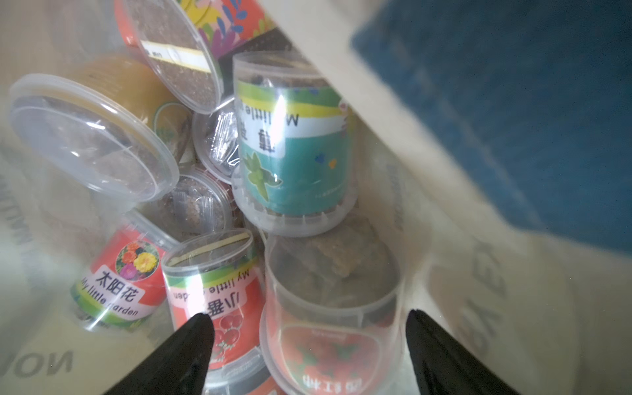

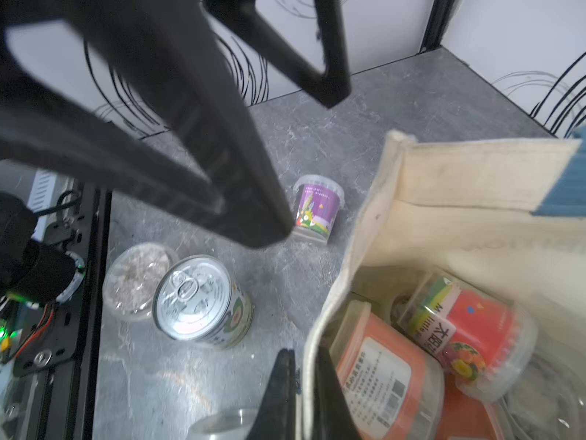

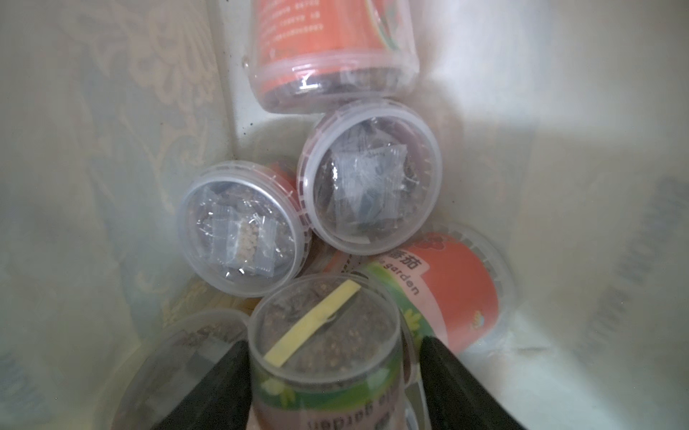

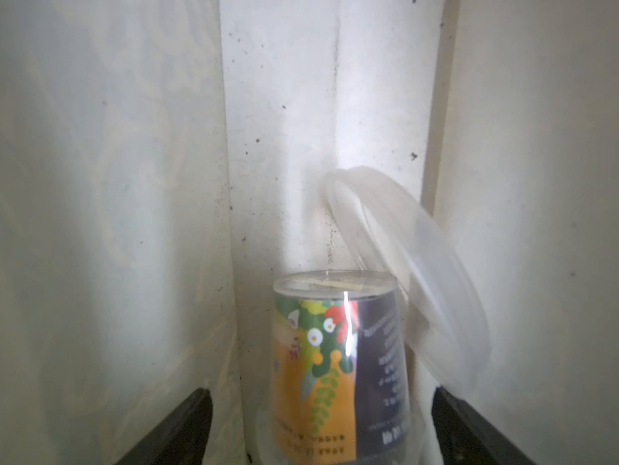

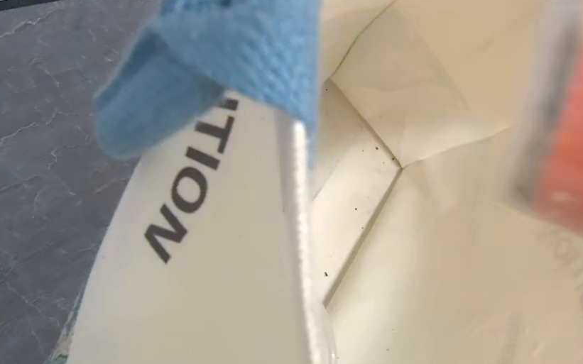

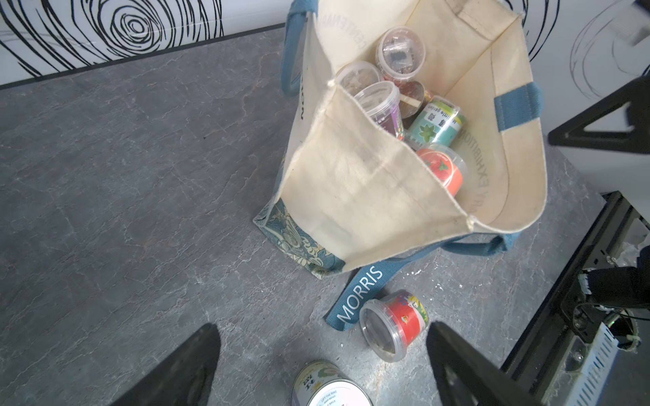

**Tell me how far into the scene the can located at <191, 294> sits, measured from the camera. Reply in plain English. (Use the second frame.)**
I'd estimate 24 cm.

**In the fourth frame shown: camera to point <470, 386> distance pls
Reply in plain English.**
Around 11 cm.

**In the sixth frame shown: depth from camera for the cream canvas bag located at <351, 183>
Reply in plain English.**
Roughly 17 cm.

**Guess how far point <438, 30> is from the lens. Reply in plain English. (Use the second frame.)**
55 cm from the camera.

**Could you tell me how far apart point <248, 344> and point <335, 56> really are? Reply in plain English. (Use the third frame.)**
That's roughly 10 cm.

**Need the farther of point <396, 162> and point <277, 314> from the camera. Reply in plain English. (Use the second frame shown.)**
It would be point <277, 314>.

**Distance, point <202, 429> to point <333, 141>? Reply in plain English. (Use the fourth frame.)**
It comes to 12 cm.

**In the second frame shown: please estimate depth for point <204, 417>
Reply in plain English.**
It's roughly 25 cm from the lens.

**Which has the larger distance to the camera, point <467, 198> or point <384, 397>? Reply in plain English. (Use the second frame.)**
My answer is point <384, 397>.

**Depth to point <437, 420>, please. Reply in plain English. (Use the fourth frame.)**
Around 9 cm.

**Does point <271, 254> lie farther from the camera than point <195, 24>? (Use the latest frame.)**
nope

